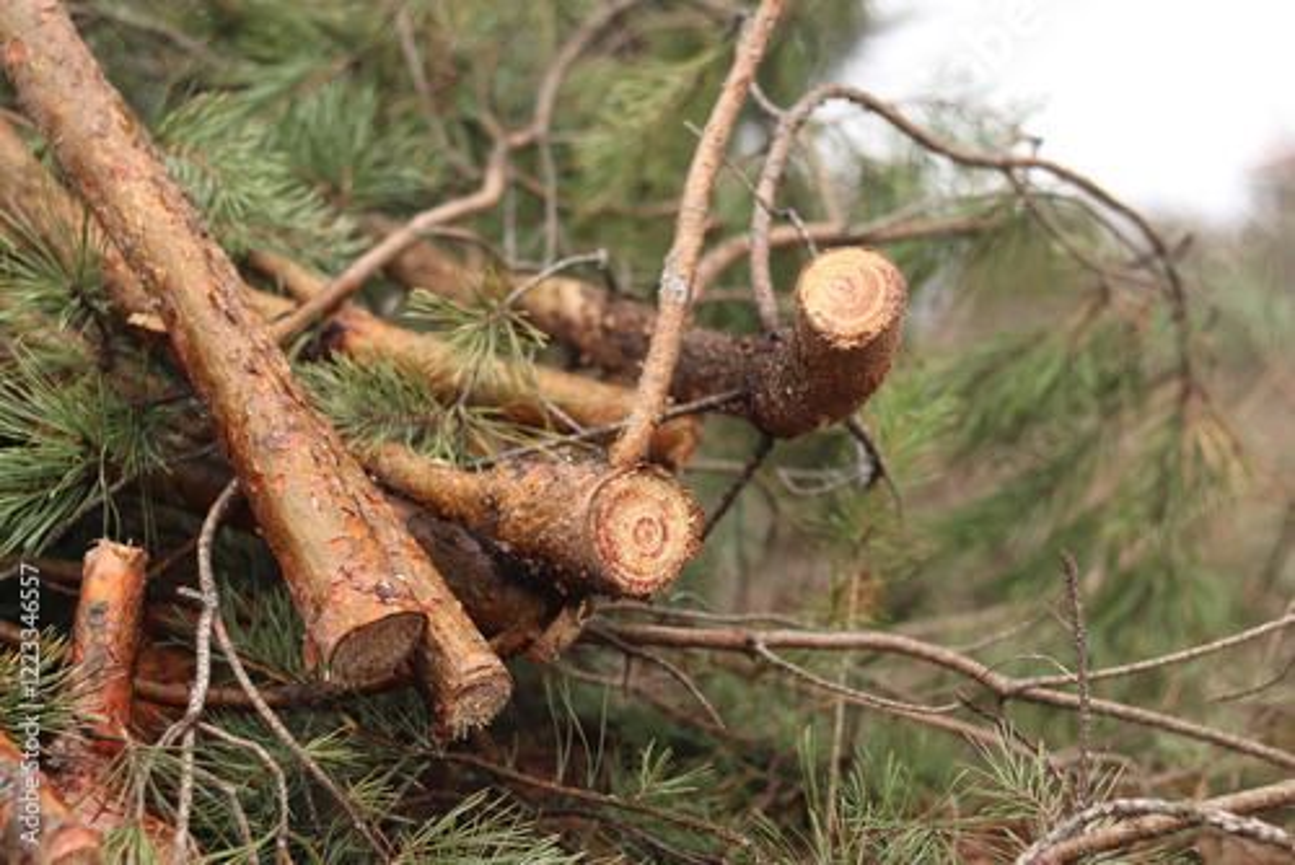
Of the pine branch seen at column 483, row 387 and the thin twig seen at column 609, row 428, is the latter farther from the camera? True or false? False
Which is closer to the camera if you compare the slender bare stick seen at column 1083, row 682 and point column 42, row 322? The slender bare stick seen at column 1083, row 682
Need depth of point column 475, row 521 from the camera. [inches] 24.3in
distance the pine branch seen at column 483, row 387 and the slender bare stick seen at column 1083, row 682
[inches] 14.0in
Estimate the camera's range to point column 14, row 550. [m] 0.678m
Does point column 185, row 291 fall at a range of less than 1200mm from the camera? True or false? True
